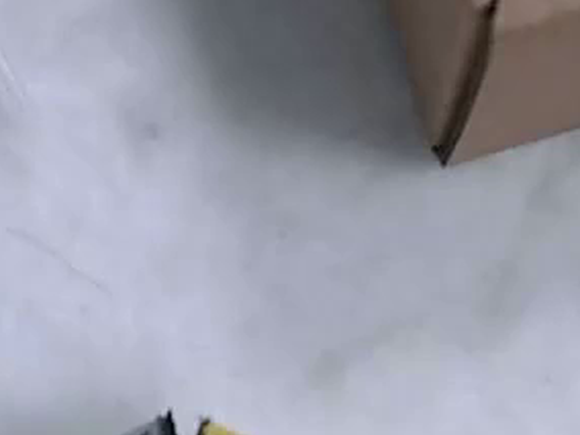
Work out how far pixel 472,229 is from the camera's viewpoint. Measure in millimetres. 188
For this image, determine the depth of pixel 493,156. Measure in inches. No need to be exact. 8
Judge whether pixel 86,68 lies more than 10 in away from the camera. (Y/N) N
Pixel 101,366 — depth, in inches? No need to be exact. 7
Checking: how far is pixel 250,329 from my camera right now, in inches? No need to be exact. 7
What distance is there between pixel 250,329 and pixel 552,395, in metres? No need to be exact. 0.06
